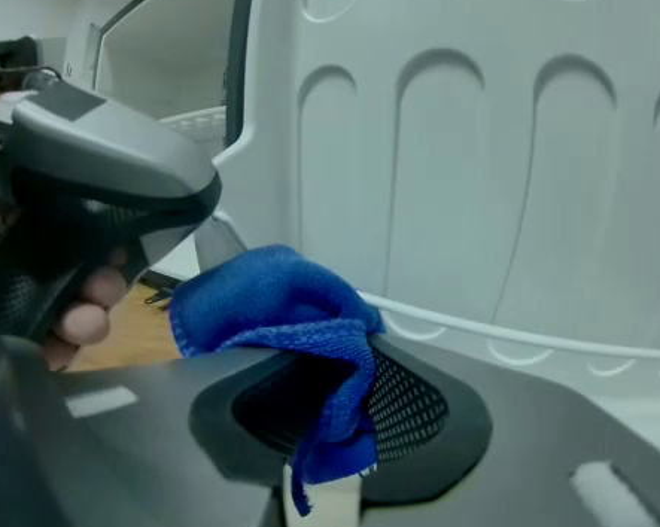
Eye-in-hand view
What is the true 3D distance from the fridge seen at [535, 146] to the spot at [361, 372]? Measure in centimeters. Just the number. 12.2
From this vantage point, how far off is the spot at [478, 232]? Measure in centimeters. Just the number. 8.9
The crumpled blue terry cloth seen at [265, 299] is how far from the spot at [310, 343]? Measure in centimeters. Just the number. 2.6
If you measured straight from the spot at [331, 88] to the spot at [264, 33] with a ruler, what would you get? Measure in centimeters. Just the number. 5.6
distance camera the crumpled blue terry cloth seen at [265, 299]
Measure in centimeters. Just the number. 9.5
